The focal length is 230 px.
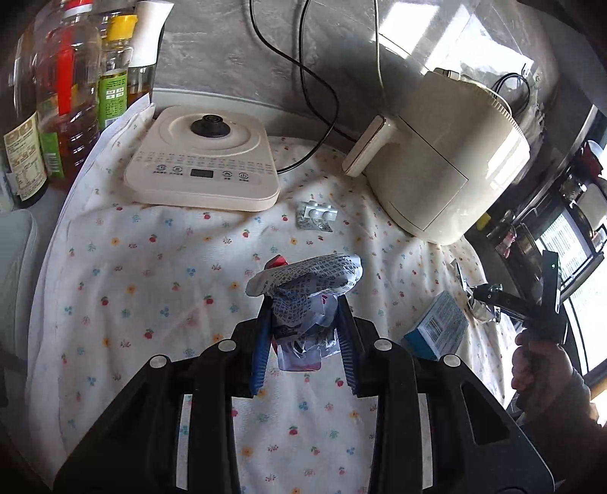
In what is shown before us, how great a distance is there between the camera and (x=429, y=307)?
0.242 m

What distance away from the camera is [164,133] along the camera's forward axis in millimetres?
236

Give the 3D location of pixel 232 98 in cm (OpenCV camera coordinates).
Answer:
(-12.0, -24.5, 32.8)

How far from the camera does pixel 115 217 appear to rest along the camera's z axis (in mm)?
159

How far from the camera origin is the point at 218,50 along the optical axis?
0.826ft

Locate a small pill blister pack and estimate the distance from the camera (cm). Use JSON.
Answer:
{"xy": [317, 217], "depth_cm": 25.8}

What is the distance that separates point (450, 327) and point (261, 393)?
8.63 inches

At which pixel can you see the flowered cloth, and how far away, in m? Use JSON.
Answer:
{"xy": [152, 266], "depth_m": 0.160}

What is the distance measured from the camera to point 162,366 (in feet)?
0.196

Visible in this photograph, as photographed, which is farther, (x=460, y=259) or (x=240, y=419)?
(x=460, y=259)

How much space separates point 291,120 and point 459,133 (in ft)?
0.923

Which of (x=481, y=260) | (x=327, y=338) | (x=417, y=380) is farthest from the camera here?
(x=481, y=260)

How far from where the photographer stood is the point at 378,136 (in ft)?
0.951

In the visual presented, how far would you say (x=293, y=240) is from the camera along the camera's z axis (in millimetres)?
240

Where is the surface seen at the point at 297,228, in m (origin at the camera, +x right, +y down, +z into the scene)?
(-0.006, -0.017, 0.254)

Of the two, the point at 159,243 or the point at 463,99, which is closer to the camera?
the point at 159,243

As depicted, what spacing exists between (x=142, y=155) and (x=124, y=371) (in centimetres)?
21.1

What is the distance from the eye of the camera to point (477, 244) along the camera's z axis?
611 mm

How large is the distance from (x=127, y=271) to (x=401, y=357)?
0.629 feet
